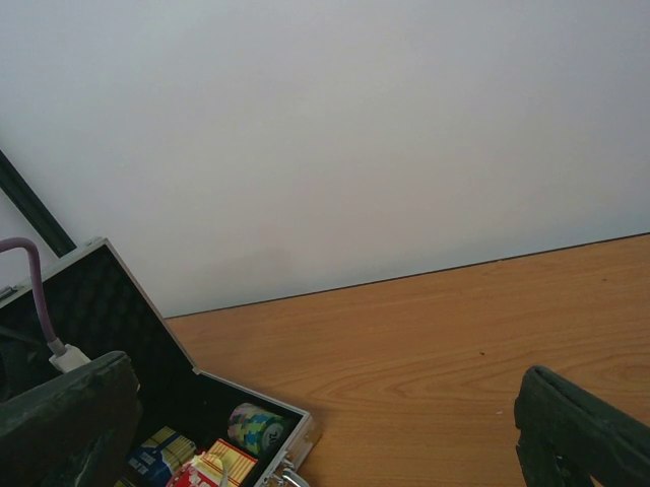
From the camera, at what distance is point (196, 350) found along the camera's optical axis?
0.627 meters

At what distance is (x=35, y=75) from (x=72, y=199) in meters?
0.212

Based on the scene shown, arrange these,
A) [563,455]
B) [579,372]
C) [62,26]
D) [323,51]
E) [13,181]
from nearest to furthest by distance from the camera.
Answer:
[563,455], [579,372], [323,51], [62,26], [13,181]

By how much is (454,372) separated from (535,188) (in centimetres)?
24.6

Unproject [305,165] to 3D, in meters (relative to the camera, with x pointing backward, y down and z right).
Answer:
(-0.542, -0.103, -0.027)

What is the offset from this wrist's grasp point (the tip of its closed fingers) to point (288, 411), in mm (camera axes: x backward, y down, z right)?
(-290, 133, -36)

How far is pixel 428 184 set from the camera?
1.668 ft

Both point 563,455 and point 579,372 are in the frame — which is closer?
point 563,455

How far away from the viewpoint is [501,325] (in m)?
0.414

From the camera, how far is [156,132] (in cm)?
58.2

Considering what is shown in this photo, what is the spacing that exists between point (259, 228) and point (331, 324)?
7.56 inches

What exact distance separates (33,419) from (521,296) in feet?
1.505

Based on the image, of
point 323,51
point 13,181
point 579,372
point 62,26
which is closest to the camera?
point 579,372

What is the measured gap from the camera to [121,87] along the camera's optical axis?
55.9cm

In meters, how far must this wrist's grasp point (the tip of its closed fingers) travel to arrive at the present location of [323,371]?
0.388

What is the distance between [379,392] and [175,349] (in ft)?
0.843

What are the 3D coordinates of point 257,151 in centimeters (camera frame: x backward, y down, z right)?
(-55.2, -12.5, -9.3)

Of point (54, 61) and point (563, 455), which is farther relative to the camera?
point (54, 61)

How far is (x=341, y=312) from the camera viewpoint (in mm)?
554

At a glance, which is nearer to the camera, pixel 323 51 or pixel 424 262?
pixel 323 51

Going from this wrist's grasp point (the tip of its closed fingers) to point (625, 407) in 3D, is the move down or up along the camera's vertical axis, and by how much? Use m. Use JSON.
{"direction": "down", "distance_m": 0.092}

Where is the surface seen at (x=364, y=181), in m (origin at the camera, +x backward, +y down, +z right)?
(-0.530, -0.080, 0.052)

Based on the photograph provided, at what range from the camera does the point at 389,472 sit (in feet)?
1.070

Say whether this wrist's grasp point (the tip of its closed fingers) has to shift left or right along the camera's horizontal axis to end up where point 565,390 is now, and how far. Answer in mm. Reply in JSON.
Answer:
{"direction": "right", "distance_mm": 46}

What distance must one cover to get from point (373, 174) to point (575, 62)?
24.5 cm

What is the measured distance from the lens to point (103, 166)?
64.8 centimetres

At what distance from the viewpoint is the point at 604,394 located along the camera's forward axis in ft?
1.013
